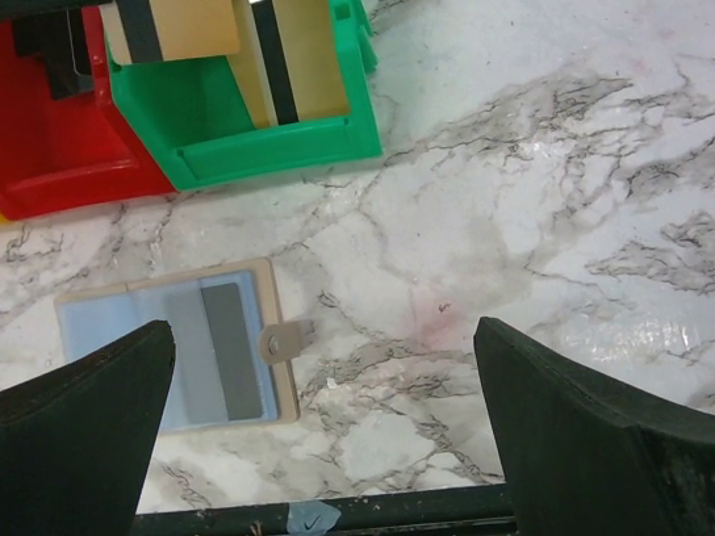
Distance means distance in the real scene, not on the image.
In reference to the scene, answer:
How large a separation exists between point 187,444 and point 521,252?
245mm

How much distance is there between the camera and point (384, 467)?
1.029ft

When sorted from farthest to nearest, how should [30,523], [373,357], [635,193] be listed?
[373,357] > [635,193] > [30,523]

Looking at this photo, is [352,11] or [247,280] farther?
[247,280]

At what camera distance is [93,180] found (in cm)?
29.1

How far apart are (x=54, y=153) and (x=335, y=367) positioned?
23.8 centimetres

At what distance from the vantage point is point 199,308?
323mm

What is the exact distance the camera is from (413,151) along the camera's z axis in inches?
11.70

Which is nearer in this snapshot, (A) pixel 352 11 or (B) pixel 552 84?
(A) pixel 352 11

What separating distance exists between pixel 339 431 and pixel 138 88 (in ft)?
0.732

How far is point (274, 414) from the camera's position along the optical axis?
12.54 inches

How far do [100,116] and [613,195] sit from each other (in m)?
0.316

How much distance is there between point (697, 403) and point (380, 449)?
17.5 centimetres

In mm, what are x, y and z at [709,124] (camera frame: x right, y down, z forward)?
(180, -74, 266)

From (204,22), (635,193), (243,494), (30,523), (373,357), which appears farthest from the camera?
(243,494)

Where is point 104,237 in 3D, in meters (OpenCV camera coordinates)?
(-0.171, -0.021, 0.342)

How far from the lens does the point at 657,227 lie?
27.5cm

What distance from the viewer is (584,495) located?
84 millimetres

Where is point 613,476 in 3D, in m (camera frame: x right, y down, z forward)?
(0.037, 0.030, 0.075)

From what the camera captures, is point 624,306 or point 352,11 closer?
point 352,11

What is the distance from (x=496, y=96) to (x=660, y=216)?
0.108 metres

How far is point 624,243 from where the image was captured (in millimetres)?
278

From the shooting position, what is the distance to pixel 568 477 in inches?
3.55
